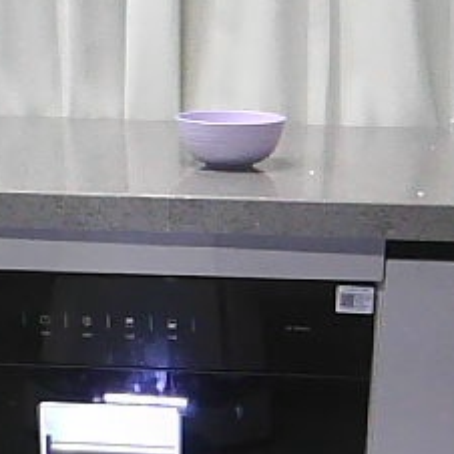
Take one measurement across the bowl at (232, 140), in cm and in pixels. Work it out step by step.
Actual size: about 11.2 cm
Edges: (181, 140), (278, 140)
Size in the image = 278 - 181 = 97 px
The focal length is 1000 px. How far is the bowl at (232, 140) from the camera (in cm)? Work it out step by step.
Distance from the camera = focal length * actual size / size in the image = 1000 * 11.2 / 97 = 115.5 cm
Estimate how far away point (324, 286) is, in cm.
106.3
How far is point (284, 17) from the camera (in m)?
1.564
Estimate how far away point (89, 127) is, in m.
1.522
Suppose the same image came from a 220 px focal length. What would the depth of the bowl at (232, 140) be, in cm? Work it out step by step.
Distance from the camera = focal length * actual size / size in the image = 220 * 11.2 / 97 = 25.4 cm
